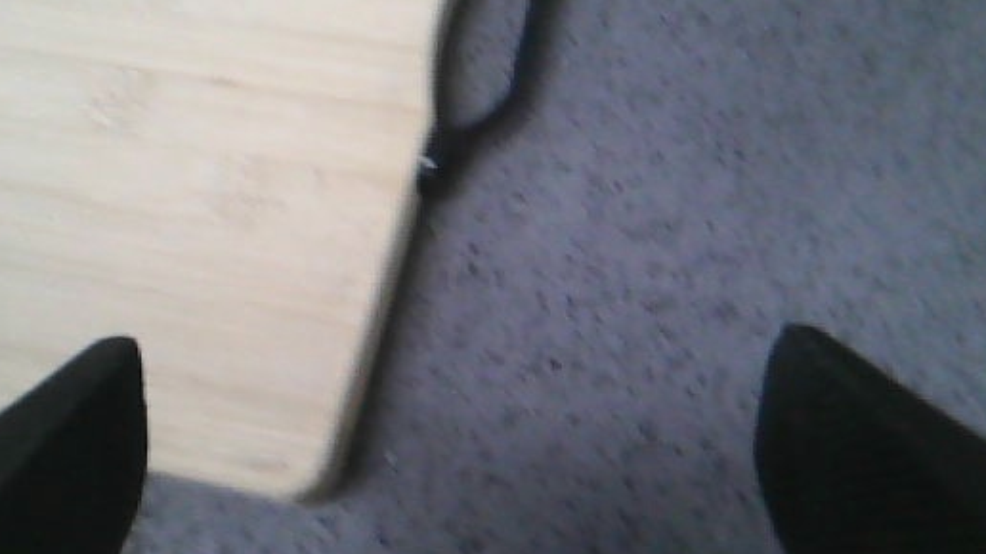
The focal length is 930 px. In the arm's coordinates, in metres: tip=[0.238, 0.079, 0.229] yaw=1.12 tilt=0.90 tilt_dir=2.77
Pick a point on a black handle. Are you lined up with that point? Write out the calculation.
Black handle: pixel (451, 140)
Where the gripper would land if lowered vertically: (522, 533)
Gap right in the image ≈ -0.011 m
Gap up in the image ≈ 0.092 m
Image right, in the arm's axes = (cos(yaw), sin(yaw)) = (cos(1.12), sin(1.12)) = (0.436, 0.900)
Image up, in the arm's axes = (-sin(yaw), cos(yaw)) = (-0.900, 0.436)
Move = gap right × image right + gap up × image up = -0.011 × (0.436, 0.900) + 0.092 × (-0.900, 0.436) = (-0.088, 0.030) m
Target = tip + move = (0.238, 0.079) + (-0.088, 0.030) = (0.150, 0.109) m
Distance to move = √((-0.088)² + 0.030²) = 0.093 m
Lined up (within 0.02 m)? 0.093 ≥ 0.02, so no
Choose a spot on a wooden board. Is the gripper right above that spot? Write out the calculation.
Wooden board: pixel (138, 79)
Where the gripper would land if lowered vertically: (522, 533)
Gap right in the image ≈ -0.096 m
Gap up in the image ≈ 0.116 m
Image right, in the arm's axes = (cos(yaw), sin(yaw)) = (cos(1.12), sin(1.12)) = (0.436, 0.900)
Image up, in the arm's axes = (-sin(yaw), cos(yaw)) = (-0.900, 0.436)
Move = gap right × image right + gap up × image up = -0.096 × (0.436, 0.900) + 0.116 × (-0.900, 0.436) = (-0.146, -0.036) m
Target = tip + move = (0.238, 0.079) + (-0.146, -0.036) = (0.092, 0.043) m
Distance to move = √((-0.146)² + (-0.036)²) = 0.150 m
Lined up (within 0.02 m)? 0.150 ≥ 0.02, so no
